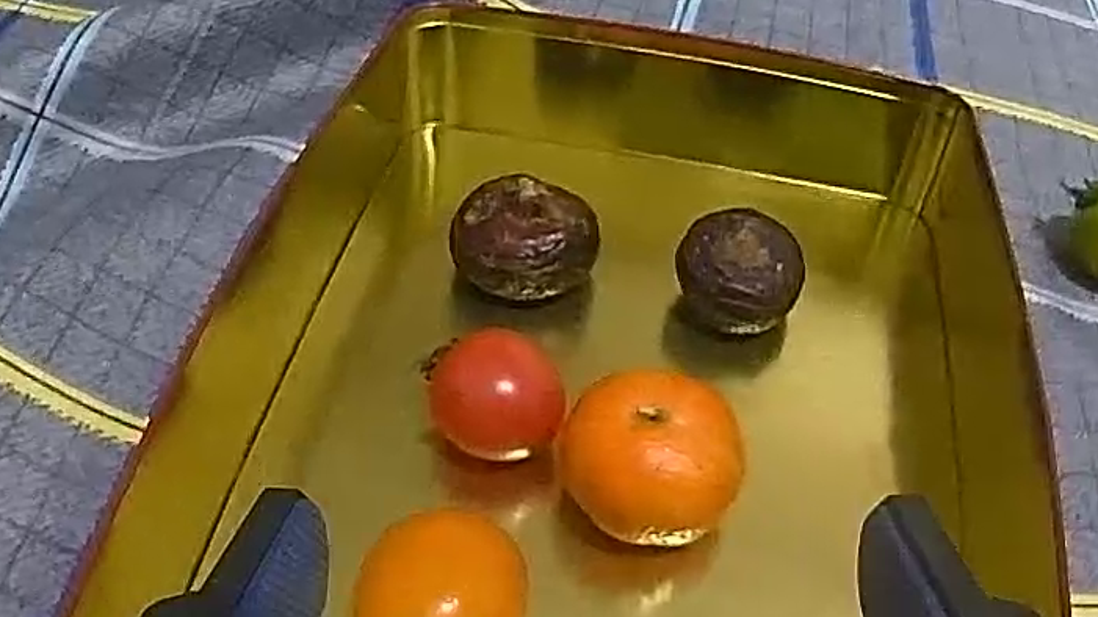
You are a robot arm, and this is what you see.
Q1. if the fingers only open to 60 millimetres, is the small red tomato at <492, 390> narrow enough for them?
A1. Yes

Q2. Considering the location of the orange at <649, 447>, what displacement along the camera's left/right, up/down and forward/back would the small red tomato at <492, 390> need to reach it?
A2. Right 34 millimetres / down 10 millimetres / back 15 millimetres

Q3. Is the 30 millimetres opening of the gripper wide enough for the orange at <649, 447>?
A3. No

